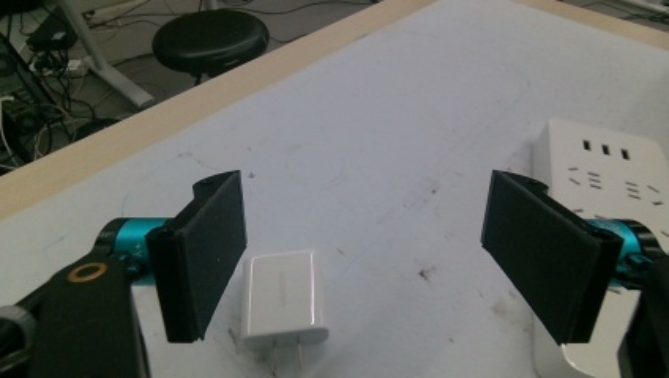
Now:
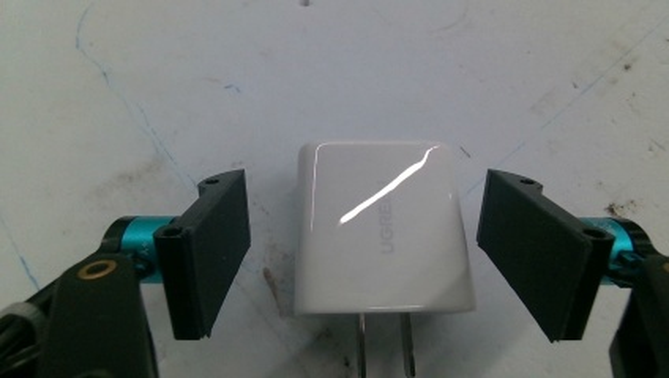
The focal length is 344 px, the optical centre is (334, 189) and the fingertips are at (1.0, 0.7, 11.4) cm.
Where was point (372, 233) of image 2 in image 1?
[277, 297]
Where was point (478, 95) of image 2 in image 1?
[349, 218]
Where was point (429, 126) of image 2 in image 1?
[320, 239]
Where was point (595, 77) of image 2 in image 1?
[416, 200]
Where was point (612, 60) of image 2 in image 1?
[426, 188]
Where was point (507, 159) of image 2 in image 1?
[364, 253]
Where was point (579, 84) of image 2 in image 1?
[407, 204]
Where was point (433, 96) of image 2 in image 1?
[323, 222]
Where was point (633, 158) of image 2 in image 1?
[436, 242]
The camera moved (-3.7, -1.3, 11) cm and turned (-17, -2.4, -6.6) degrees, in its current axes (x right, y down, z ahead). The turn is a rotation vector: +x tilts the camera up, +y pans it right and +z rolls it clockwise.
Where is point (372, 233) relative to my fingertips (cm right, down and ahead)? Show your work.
Same point in image 1: (277, 297)
Lens distortion: small
Without the rotation = (277, 297) rotated by (17, 2.4, 6.6) degrees = (288, 185)
Disparity in x = 288 - 372 = -84 px
Pixels from centre = 288 - 334 = -46 px
Depth = (focal length * move right - pixels from centre * move ahead) / disparity = (344 * (-3.7) - (-46) * 11) / (-84) = (-1272.8 - (-506)) / (-84) = -766.8 / (-84) = 9.1 cm
Right of the camera = (x - centre x) * depth / focal length = (372 - 334) * 9.1 / 344 = 1.0 cm
Down from the camera = (y - centre y) * depth / focal length = (233 - 189) * 9.1 / 344 = 1.2 cm
Offset = (right, down, depth) - fingertips = (1.0, 1.2, 9.1) - (1.0, 0.7, 11.4) = (0.0, 0.5, -2.3) cm
Between the fingers? yes
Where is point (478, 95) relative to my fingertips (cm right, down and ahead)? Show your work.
Same point in image 1: (349, 218)
Lens distortion: small
Without the rotation = (349, 218) rotated by (17, 2.4, 6.6) degrees = (366, 117)
Disparity in x = 366 - 478 = -112 px
Pixels from centre = 366 - 334 = 32 px
Depth = (focal length * move right - pixels from centre * move ahead) / disparity = (344 * (-3.7) - 32 * 11) / (-112) = (-1272.8 - 352) / (-112) = -1624.8 / (-112) = 14.5 cm
Right of the camera = (x - centre x) * depth / focal length = (478 - 334) * 14.5 / 344 = 6.1 cm
Down from the camera = (y - centre y) * depth / focal length = (95 - 189) * 14.5 / 344 = -4.0 cm
Offset = (right, down, depth) - fingertips = (6.1, -4.0, 14.5) - (1.0, 0.7, 11.4) = (5.1, -4.7, 3.1) cm
Between the fingers? no
